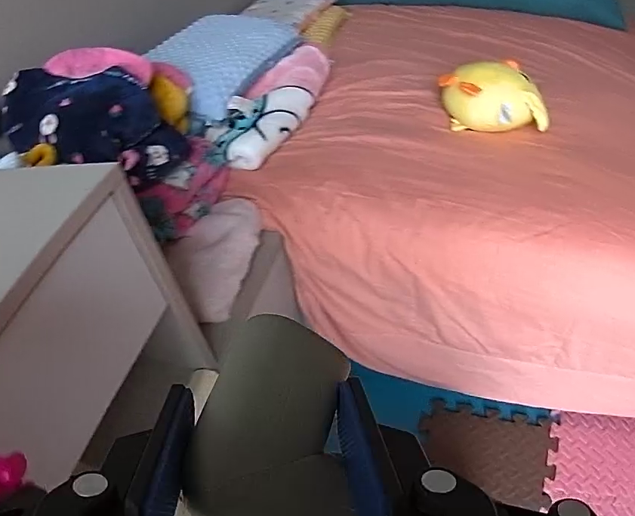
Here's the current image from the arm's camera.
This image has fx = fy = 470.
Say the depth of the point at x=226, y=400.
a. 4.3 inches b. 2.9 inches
a
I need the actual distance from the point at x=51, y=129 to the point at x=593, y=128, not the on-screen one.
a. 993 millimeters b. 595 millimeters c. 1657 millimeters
a
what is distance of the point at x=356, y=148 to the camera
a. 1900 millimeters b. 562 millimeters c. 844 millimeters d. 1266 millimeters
c
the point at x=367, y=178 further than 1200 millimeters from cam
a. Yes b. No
b
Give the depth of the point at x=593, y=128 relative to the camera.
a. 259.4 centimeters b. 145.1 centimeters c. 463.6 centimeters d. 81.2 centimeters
d
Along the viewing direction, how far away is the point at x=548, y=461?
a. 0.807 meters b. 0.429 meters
a
